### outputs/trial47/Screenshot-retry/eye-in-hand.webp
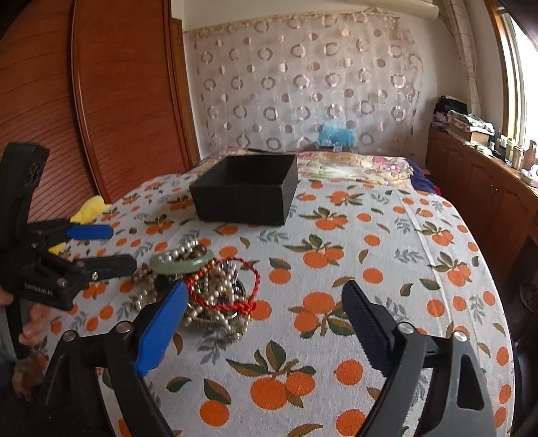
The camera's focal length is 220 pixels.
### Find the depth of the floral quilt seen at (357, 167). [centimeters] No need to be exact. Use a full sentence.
The distance between the lens and the floral quilt seen at (357, 167) is 122 cm.

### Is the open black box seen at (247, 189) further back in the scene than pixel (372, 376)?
yes

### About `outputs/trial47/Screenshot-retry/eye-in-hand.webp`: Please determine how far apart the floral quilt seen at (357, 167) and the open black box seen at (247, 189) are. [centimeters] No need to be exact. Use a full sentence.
distance from the floral quilt seen at (357, 167) to the open black box seen at (247, 189) is roughly 115 cm

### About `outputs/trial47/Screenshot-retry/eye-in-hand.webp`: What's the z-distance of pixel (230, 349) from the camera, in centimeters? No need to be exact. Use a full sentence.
From the lens, pixel (230, 349) is about 14 cm away.

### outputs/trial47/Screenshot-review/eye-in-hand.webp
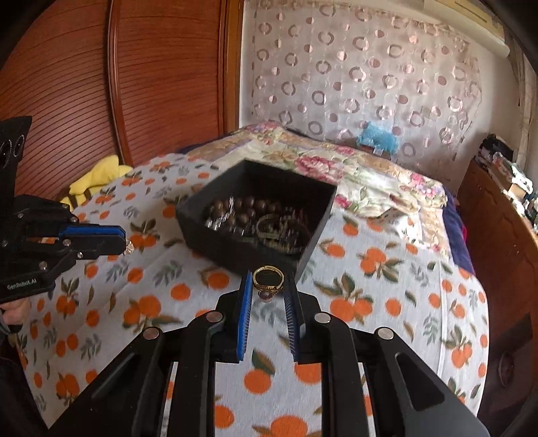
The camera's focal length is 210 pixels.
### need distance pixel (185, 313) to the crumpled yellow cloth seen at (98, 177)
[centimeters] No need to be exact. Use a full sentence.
In the real scene, pixel (185, 313) and the crumpled yellow cloth seen at (98, 177) are separated by 61 cm, point to point.

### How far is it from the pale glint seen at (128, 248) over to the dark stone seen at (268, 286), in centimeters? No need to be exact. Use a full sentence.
The pale glint seen at (128, 248) and the dark stone seen at (268, 286) are 12 cm apart.

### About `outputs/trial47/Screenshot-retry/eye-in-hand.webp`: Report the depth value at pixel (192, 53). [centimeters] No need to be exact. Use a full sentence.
From where the picture was taken, pixel (192, 53) is about 172 cm away.

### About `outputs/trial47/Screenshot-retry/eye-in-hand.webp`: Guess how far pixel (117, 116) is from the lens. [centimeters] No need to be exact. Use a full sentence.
The camera depth at pixel (117, 116) is 77 cm.

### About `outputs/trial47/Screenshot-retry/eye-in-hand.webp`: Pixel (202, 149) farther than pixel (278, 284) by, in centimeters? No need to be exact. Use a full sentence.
Relative to pixel (278, 284), pixel (202, 149) is further back by 215 cm.

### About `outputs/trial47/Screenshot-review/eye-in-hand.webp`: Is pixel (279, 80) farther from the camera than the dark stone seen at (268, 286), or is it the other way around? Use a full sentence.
In terms of distance to the camera, between pixel (279, 80) and the dark stone seen at (268, 286) the larger belongs to pixel (279, 80).

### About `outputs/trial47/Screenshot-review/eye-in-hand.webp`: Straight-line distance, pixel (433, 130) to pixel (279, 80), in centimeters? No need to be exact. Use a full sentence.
Pixel (279, 80) lies at a distance from pixel (433, 130) of about 154 cm.

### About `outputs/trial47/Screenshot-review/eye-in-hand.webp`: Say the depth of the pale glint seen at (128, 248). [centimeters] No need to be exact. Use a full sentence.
From where the picture was taken, the pale glint seen at (128, 248) is about 14 cm away.

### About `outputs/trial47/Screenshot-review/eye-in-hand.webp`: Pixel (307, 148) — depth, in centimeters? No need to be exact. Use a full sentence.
Looking through the camera, pixel (307, 148) is about 119 cm away.

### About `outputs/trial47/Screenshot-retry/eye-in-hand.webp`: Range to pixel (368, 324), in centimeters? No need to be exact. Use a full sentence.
Pixel (368, 324) sits 7 cm from the camera.

